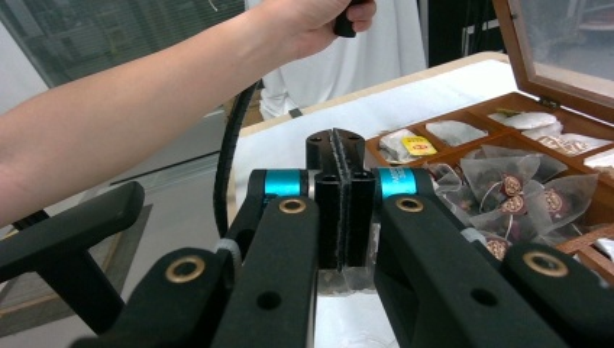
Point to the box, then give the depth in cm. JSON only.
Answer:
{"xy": [464, 115], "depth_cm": 35.0}

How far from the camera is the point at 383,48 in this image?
68.48 inches

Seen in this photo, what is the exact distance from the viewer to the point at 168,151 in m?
2.096

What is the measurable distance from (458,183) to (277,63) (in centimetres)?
20.2

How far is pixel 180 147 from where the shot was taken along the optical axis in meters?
2.114

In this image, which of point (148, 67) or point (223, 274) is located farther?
point (148, 67)

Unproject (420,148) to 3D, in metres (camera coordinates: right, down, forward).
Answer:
(0.113, -0.025, 0.312)

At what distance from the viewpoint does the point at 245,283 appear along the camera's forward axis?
5.4 centimetres

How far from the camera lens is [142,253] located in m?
1.342

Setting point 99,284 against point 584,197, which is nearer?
point 584,197

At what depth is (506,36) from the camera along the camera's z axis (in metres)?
0.319

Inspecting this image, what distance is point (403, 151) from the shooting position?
0.313 metres

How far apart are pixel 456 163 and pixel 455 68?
1.386ft

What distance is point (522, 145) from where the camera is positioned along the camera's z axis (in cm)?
28.6

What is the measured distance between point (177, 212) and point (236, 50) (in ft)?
4.608

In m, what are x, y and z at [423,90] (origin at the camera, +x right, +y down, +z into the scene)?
(0.201, -0.143, 0.541)

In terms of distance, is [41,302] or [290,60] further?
[41,302]

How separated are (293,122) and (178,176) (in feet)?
4.812
